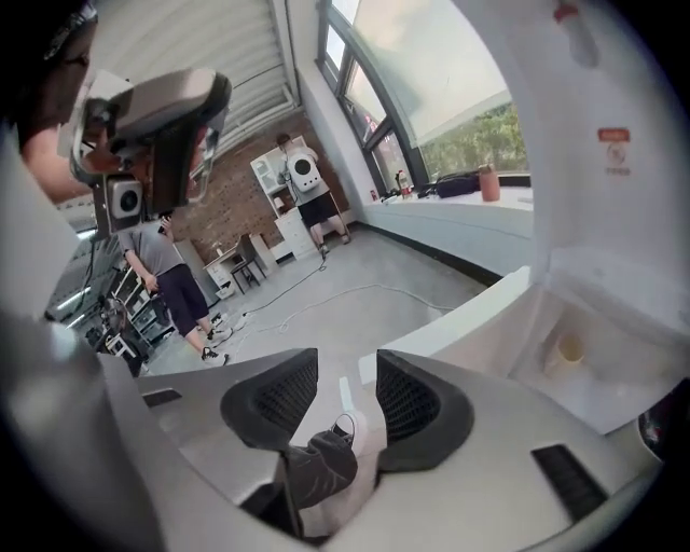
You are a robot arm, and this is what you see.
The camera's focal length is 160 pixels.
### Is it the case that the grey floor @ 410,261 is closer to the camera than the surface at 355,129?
Yes.

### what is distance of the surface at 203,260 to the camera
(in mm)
3025 mm.

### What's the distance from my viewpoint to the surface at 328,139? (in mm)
2057 mm.

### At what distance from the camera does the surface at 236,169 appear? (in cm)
251.6 cm.

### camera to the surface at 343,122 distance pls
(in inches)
66.8 in.

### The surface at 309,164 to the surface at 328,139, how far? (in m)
0.825 m.

